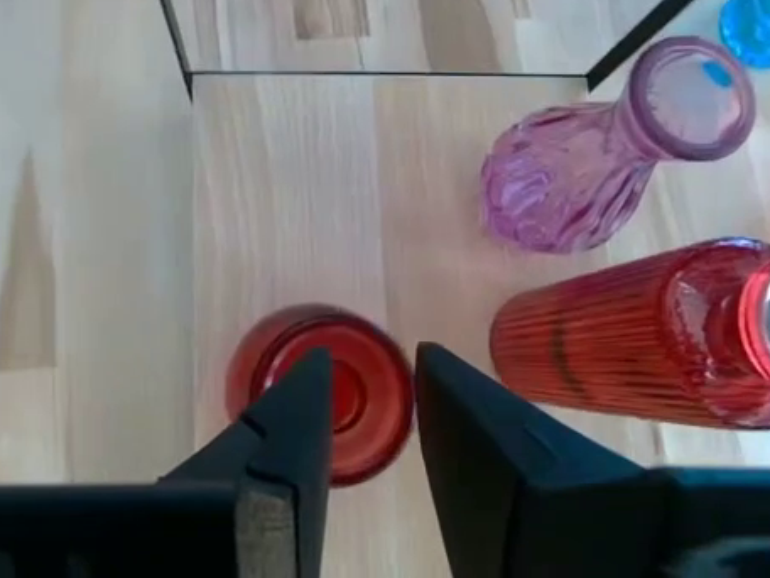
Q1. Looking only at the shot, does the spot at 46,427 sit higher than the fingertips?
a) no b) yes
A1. a

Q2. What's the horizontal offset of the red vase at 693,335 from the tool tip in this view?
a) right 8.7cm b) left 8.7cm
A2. a

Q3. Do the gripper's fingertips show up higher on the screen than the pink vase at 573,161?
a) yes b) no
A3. b

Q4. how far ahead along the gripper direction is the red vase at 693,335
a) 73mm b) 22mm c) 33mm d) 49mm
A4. c

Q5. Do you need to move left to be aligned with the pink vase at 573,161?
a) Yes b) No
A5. b

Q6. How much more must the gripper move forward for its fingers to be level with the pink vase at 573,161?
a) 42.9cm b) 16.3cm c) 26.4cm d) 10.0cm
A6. d

